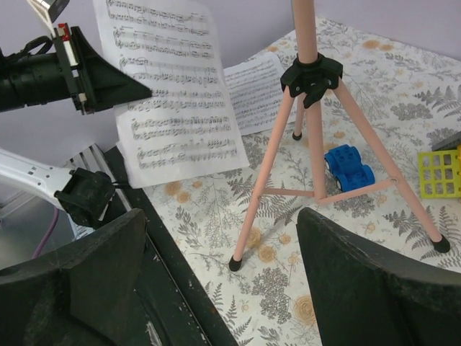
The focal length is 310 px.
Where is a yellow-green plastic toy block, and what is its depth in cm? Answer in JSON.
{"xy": [441, 182], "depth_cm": 47.8}
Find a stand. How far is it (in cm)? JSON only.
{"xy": [314, 75], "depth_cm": 31.4}
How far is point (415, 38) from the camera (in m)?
0.717
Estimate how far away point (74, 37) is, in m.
0.373
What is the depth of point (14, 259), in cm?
66.3
